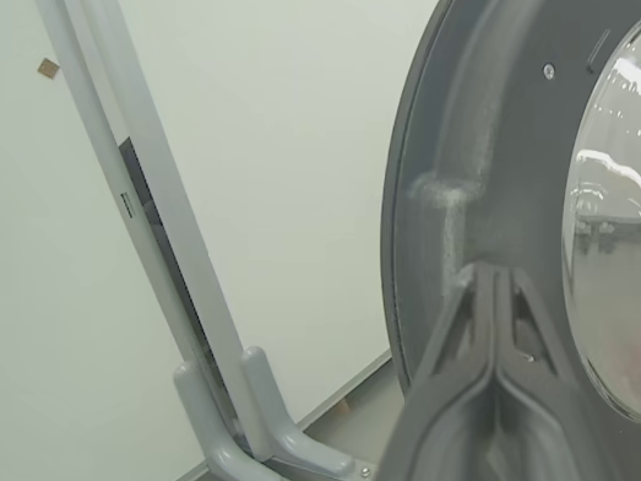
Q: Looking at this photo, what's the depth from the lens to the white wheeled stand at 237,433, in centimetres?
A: 98.5 centimetres
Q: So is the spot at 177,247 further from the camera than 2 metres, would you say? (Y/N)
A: N
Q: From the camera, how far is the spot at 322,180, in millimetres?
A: 947 millimetres
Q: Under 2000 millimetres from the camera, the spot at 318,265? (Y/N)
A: Y
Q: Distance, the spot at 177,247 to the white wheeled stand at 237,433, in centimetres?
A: 30.4 centimetres
